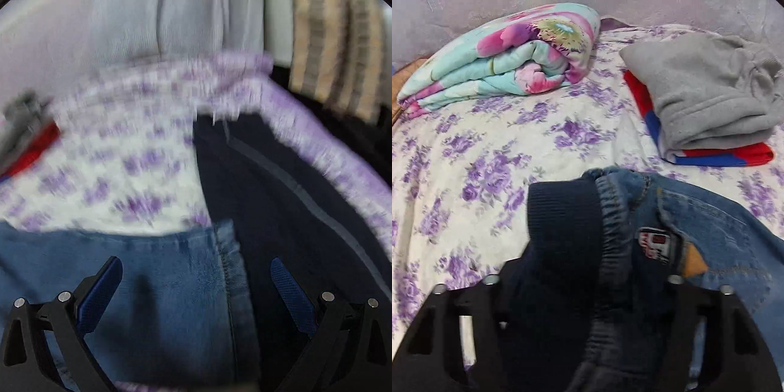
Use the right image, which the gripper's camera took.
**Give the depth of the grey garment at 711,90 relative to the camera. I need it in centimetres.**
The camera is 12.5 cm from the grey garment at 711,90.

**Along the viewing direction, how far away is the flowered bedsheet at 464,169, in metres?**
The camera is 0.163 m from the flowered bedsheet at 464,169.

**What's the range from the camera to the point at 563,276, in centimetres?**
It's 8.5 cm away.

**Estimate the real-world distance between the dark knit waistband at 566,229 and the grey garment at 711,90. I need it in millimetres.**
Roughly 175 mm in a straight line.

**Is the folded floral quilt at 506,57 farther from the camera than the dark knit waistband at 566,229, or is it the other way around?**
The folded floral quilt is further.

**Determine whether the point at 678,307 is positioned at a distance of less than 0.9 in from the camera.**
no

